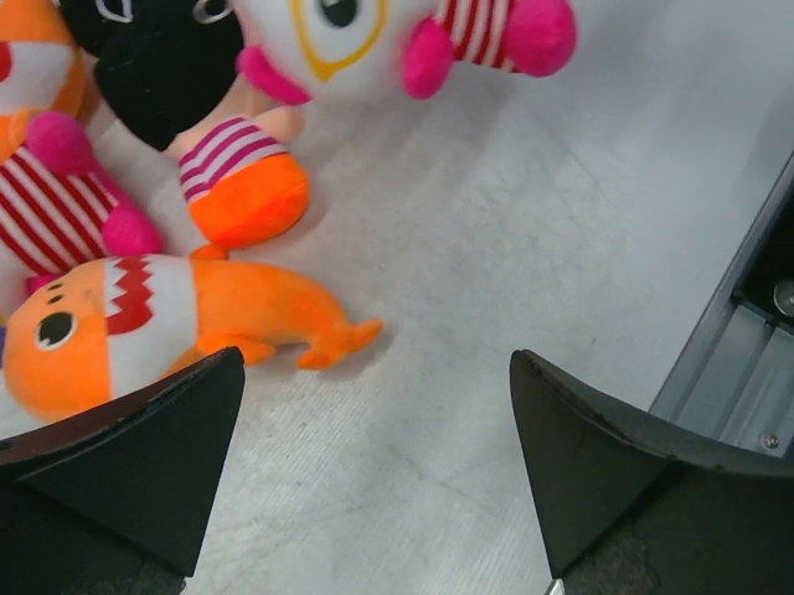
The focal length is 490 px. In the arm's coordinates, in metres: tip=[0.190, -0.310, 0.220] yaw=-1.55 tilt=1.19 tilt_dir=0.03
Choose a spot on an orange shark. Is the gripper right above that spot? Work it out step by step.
Orange shark: pixel (149, 329)
Where the gripper would land: (397, 414)
Gap right in the picture: about -0.143 m
Gap up in the picture: about 0.040 m
Picture right, in the arm's axes = (cos(yaw), sin(yaw)) = (cos(-1.55), sin(-1.55)) = (0.021, -1.000)
Picture up, in the arm's axes = (-sin(yaw), cos(yaw)) = (1.000, 0.021)
Move = gap right * picture right + gap up * picture up = -0.143 * (0.021, -1.000) + 0.040 * (1.000, 0.021) = (0.037, 0.144) m
Target = tip + move = (0.190, -0.310) + (0.037, 0.144) = (0.227, -0.166) m
Distance to move = sqrt(0.037^2 + 0.144^2) = 0.149 m
Lined up (within 0.02 m)? 0.149 >= 0.02, so no
